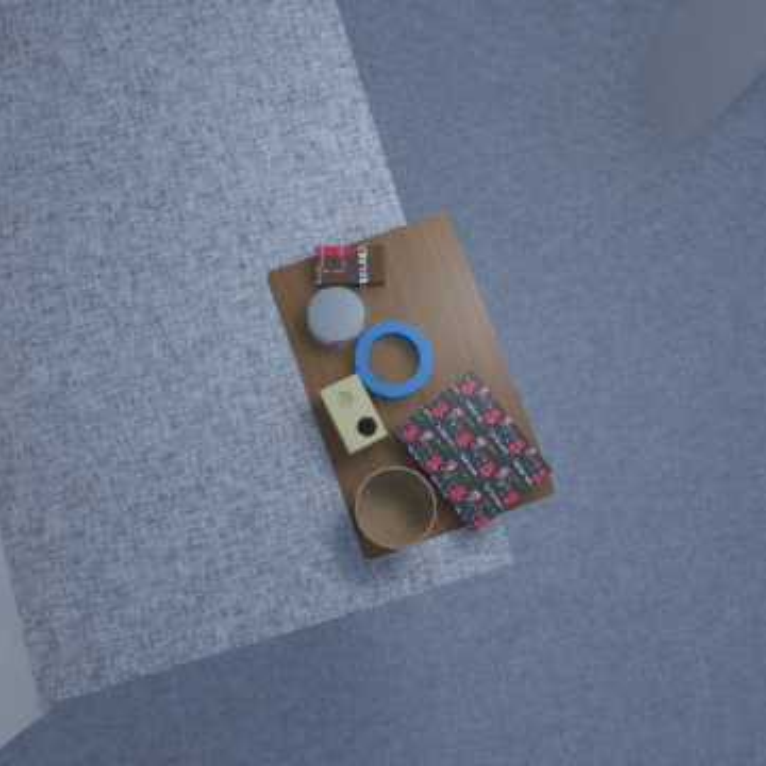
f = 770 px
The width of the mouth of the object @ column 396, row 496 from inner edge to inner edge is 10.1 cm.
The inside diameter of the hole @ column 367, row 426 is 2.8 cm.
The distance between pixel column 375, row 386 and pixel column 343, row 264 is 18.1 cm.
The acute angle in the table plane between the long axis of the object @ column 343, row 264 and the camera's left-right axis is 2 deg.
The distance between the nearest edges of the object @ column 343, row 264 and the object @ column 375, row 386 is 5.8 cm.
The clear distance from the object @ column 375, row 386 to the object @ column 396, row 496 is 10.4 cm.
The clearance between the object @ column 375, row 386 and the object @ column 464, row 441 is 2.6 cm.
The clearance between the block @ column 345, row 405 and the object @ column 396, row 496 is 3.9 cm.
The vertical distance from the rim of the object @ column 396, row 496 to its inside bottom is 6.3 cm.
